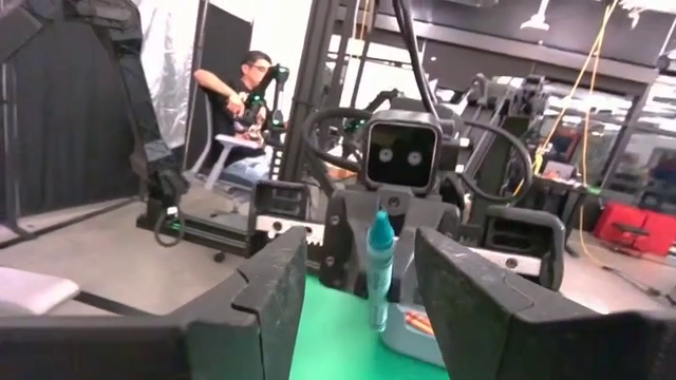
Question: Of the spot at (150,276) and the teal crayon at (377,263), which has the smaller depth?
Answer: the teal crayon at (377,263)

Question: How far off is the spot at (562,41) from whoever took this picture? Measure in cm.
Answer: 384.9 cm

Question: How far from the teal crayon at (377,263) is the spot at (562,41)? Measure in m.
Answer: 4.827 m

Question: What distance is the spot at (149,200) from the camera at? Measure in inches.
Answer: 25.5 in

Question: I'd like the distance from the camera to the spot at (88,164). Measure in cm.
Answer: 251.1 cm

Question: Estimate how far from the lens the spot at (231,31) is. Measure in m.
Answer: 3.464 m

